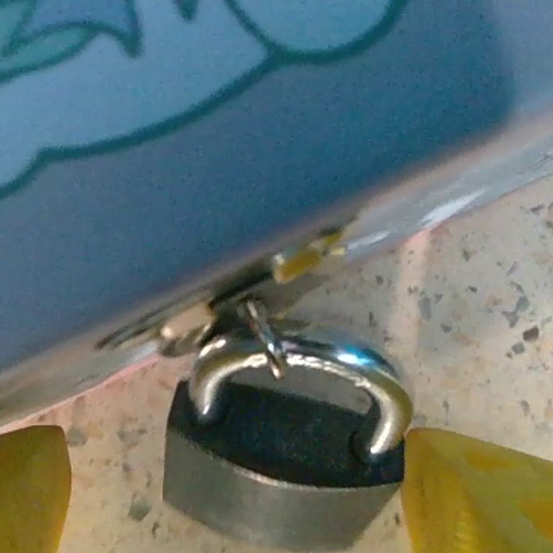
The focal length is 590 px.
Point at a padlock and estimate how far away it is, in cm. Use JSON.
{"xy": [271, 467], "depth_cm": 7.3}
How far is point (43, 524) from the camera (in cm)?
7.9
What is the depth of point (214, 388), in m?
0.07
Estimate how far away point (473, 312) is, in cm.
10.0
